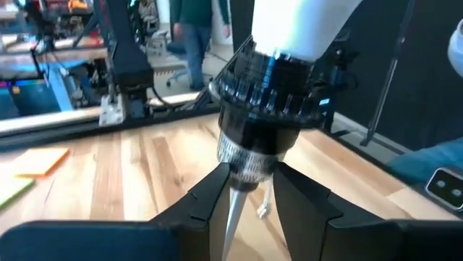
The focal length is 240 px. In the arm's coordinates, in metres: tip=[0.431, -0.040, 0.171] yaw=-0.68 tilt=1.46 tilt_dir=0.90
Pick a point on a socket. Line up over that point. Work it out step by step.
Socket: pixel (264, 82)
Going straight down, the gripper lands at: (254, 173)
Offset right in the image ≈ 0.004 m
Offset up in the image ≈ 0.001 m
Image right, in the arm's axes = (cos(yaw), sin(yaw)) = (cos(-0.68), sin(-0.68)) = (0.778, -0.629)
Image up, in the arm's axes = (-sin(yaw), cos(yaw)) = (0.629, 0.778)
Move = offset right × image right + offset up × image up = 0.004 × (0.778, -0.629) + 0.001 × (0.629, 0.778) = (0.004, -0.002) m
New position = tip + move = (0.431, -0.040) + (0.004, -0.002) = (0.435, -0.042) m
Distance to move = √(0.004² + (-0.002)²) = 0.004 m
Lined up already (within 0.02 m)? 0.004 < 0.02, so yes
